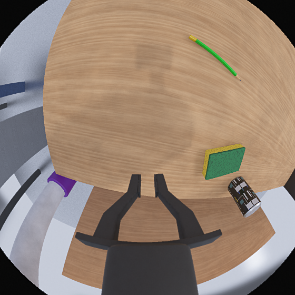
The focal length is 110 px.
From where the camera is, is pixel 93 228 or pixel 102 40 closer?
pixel 102 40

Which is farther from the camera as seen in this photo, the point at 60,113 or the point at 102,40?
the point at 60,113

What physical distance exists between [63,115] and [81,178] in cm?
16.9

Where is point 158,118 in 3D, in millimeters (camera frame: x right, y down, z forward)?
(20, -51, 187)

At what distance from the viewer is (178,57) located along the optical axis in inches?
5.36

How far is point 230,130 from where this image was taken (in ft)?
0.64

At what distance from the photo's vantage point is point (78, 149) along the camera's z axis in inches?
8.46

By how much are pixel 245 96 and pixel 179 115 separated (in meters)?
0.17

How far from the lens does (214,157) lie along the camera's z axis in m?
0.20

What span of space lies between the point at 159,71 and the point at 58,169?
1.149 ft

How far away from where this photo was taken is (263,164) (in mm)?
245

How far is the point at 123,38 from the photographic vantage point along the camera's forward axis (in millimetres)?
118

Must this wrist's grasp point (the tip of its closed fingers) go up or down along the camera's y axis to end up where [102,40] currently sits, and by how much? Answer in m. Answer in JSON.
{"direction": "up", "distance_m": 0.225}

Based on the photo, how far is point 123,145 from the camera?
21.1 centimetres

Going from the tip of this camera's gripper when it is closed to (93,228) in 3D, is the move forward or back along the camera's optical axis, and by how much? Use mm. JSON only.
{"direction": "forward", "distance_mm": 275}

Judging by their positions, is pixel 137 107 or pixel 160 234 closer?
pixel 137 107

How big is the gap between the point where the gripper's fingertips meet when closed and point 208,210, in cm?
79.7

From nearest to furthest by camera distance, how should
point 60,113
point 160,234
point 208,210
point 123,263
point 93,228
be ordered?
point 123,263, point 60,113, point 93,228, point 160,234, point 208,210

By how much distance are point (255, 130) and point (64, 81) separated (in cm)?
45.6

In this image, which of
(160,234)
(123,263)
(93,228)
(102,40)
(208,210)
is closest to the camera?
(123,263)

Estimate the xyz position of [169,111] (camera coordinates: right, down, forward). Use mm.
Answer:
(38, -62, 181)

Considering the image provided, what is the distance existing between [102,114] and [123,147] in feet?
0.24

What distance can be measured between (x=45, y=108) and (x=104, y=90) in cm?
15.9

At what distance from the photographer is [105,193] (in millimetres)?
643

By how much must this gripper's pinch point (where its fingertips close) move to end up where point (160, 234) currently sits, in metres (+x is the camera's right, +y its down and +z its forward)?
(0.069, 0.428, 0.329)

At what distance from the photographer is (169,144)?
0.21 meters

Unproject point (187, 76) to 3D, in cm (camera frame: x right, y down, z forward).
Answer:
(6.8, -12.1, 15.1)
